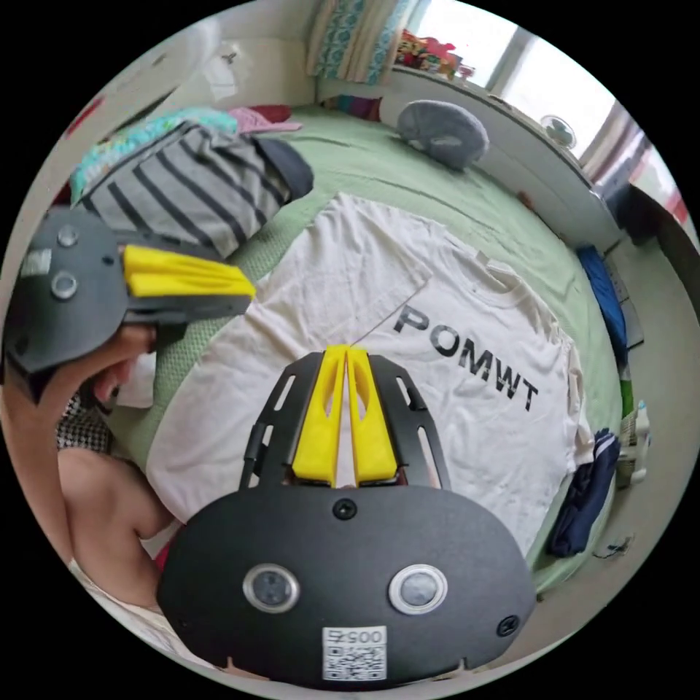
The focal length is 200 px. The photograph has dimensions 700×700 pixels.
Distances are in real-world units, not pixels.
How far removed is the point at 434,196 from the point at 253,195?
1.707 ft

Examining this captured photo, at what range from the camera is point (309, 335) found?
25.6 cm

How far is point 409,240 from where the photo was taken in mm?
336

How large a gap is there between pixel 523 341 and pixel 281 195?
482 millimetres

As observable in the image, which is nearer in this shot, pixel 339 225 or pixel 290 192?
pixel 290 192

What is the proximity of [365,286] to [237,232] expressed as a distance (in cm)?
19.4

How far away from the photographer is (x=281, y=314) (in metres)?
0.257

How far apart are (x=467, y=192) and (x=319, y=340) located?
87.5 cm

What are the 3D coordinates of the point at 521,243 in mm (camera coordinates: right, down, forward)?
(603, -392, 509)

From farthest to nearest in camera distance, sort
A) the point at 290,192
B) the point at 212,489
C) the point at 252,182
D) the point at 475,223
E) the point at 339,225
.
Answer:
the point at 475,223 > the point at 339,225 > the point at 290,192 > the point at 252,182 > the point at 212,489

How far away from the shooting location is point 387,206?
1.202ft

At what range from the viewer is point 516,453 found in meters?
0.229

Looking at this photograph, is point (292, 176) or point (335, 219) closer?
point (292, 176)

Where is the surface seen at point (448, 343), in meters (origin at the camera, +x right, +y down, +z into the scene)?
(0.142, -0.016, 0.281)

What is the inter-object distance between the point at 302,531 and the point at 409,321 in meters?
0.282

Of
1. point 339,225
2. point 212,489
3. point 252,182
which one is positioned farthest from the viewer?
point 339,225

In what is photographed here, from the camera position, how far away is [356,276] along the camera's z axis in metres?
0.296

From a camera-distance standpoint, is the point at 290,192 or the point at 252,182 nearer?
the point at 252,182

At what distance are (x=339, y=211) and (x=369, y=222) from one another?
59 millimetres

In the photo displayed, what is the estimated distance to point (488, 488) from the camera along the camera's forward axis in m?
0.209

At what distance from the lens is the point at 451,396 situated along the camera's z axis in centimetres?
25.4

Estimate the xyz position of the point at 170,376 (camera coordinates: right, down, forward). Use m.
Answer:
(-0.246, 0.030, 0.211)

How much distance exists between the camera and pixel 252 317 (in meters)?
0.247
